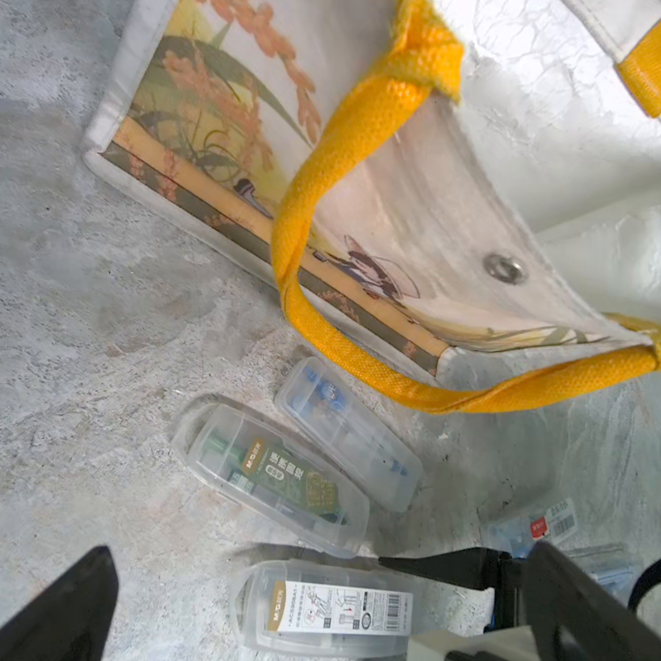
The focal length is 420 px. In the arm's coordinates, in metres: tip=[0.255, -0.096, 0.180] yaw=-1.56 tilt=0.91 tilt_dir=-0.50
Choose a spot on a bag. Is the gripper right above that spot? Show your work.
Bag: pixel (512, 276)
Going straight down, the gripper lands at: (160, 495)
Error right in the picture ≈ 0.065 m
Error up in the picture ≈ 0.072 m
Picture right, in the arm's axes = (cos(yaw), sin(yaw)) = (cos(-1.56), sin(-1.56)) = (0.011, -1.000)
Picture up, in the arm's axes = (-sin(yaw), cos(yaw)) = (1.000, 0.011)
Move = error right * picture right + error up * picture up = 0.065 * (0.011, -1.000) + 0.072 * (1.000, 0.011) = (0.073, -0.064) m
Target = tip + move = (0.255, -0.096) + (0.073, -0.064) = (0.328, -0.160) m
Distance to move = sqrt(0.073^2 + (-0.064)^2) = 0.097 m
Lined up (within 0.02 m)? 0.097 >= 0.02, so no
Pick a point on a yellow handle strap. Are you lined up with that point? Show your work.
Yellow handle strap: pixel (417, 67)
Going straight down, the gripper lands at: (160, 495)
Error right in the picture ≈ 0.007 m
Error up in the picture ≈ 0.104 m
Picture right, in the arm's axes = (cos(yaw), sin(yaw)) = (cos(-1.56), sin(-1.56)) = (0.011, -1.000)
Picture up, in the arm's axes = (-sin(yaw), cos(yaw)) = (1.000, 0.011)
Move = error right * picture right + error up * picture up = 0.007 * (0.011, -1.000) + 0.104 * (1.000, 0.011) = (0.104, -0.006) m
Target = tip + move = (0.255, -0.096) + (0.104, -0.006) = (0.359, -0.102) m
Distance to move = sqrt(0.104^2 + (-0.006)^2) = 0.104 m
Lined up (within 0.02 m)? 0.104 >= 0.02, so no
